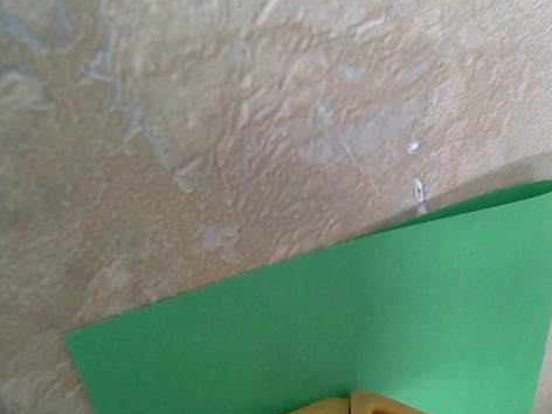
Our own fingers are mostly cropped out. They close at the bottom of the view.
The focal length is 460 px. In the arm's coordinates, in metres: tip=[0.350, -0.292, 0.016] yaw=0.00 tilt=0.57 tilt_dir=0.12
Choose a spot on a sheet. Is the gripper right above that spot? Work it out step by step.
Sheet: at (381, 319)
Where the gripper would land: (345, 412)
Gap right in the picture ≈ 0.006 m
Gap up in the picture ≈ 0.021 m
Picture right, in the arm's axes = (cos(yaw), sin(yaw)) = (cos(0.00), sin(0.00)) = (1.000, 0.000)
Picture up, in the arm's axes = (-sin(yaw), cos(yaw)) = (0.000, 1.000)
Move = gap right * picture right + gap up * picture up = 0.006 * (1.000, 0.000) + 0.021 * (0.000, 1.000) = (0.006, 0.021) m
Goal = tip + move = (0.350, -0.292) + (0.006, 0.021) = (0.356, -0.271) m
Length of the move = sqrt(0.006^2 + 0.021^2) = 0.022 m
Lined up (within 0.02 m)? 0.022 >= 0.02, so no
